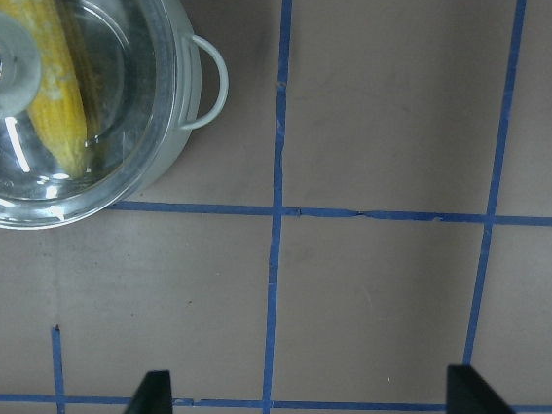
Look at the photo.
- the spot at pixel column 444, row 296 depth (from camera): 51.9 centimeters
- the spot at pixel column 387, row 212 camera range: 49.6 centimeters
- distance from camera to the spot at pixel column 360, row 260: 50.6 centimeters
- distance camera to the spot at pixel column 77, row 49: 40.3 centimeters
